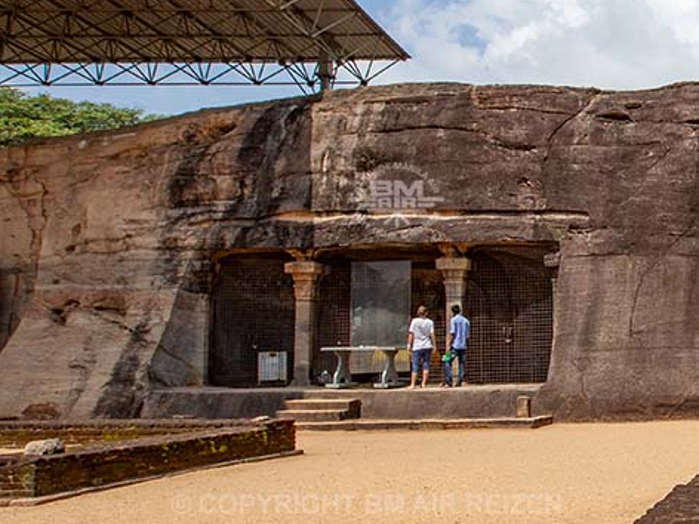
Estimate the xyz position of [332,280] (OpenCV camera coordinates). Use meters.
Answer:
(-0.32, 0.35, 20.61)

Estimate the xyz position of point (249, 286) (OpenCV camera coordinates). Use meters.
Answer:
(-1.93, 0.47, 20.89)

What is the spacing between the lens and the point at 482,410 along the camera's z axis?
16.7m

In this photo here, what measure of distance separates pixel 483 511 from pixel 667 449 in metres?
4.77

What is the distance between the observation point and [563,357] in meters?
17.2

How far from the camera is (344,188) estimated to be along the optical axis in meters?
19.0

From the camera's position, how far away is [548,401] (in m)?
16.8

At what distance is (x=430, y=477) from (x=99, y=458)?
3098 mm

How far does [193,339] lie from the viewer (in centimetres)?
1962

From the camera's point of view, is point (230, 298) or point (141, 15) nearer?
point (230, 298)

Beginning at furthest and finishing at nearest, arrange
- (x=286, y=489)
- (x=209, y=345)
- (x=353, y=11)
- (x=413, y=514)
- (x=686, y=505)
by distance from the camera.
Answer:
(x=353, y=11) → (x=209, y=345) → (x=286, y=489) → (x=413, y=514) → (x=686, y=505)

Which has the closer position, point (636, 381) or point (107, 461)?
point (107, 461)

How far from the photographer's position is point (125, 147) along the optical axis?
831 inches

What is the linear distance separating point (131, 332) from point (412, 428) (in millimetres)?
5928

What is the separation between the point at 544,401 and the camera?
1683cm

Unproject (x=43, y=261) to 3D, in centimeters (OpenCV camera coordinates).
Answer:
(-601, -1, 2130)

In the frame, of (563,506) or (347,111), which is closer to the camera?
(563,506)

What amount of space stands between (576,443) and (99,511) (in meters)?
6.68

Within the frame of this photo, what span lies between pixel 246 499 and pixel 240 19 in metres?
20.8

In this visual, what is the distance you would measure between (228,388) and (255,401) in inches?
54.2

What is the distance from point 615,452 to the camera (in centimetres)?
1206

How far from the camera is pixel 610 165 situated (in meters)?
18.0

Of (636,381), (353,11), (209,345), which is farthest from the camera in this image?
(353,11)
